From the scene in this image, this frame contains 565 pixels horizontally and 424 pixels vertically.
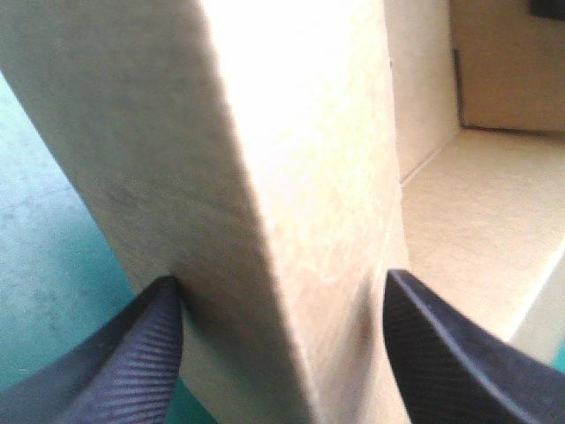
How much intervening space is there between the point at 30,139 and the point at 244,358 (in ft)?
0.864

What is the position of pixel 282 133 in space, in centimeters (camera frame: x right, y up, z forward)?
(0.1, 1.0, 7.8)

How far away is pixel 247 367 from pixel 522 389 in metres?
0.071

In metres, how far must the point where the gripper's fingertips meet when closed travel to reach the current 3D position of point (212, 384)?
0.068

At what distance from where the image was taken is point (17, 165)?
0.297 meters

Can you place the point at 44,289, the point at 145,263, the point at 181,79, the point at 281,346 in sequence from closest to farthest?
the point at 181,79 < the point at 281,346 < the point at 145,263 < the point at 44,289

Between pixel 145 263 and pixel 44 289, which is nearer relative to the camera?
pixel 145 263

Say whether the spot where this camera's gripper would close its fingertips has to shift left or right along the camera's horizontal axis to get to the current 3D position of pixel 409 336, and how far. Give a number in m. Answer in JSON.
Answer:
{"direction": "right", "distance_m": 0.028}

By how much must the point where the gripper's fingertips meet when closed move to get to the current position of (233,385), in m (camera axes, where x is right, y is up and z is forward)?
(-0.016, -0.031, 0.021)

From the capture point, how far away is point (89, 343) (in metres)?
0.083

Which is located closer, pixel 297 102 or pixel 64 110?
pixel 297 102

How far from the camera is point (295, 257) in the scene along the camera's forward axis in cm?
8.6

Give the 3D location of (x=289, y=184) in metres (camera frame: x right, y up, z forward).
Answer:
(0.002, 0.001, 0.082)

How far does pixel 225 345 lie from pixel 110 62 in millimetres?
81

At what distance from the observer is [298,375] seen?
97 millimetres

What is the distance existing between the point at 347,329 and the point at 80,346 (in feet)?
0.212

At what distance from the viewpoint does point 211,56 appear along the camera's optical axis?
6.2cm

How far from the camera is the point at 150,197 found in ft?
0.338

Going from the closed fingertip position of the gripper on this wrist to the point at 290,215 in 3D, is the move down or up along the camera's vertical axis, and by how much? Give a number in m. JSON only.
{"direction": "up", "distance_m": 0.027}

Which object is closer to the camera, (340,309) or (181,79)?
(181,79)

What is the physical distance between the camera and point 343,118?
102mm

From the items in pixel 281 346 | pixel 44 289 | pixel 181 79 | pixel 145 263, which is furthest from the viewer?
pixel 44 289

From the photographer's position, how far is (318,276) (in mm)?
96

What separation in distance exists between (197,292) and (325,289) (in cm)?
3.6

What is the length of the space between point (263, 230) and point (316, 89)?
32mm

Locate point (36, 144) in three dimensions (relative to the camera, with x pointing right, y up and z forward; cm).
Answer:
(-16.9, 3.2, 30.7)

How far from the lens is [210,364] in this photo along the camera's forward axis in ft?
0.487
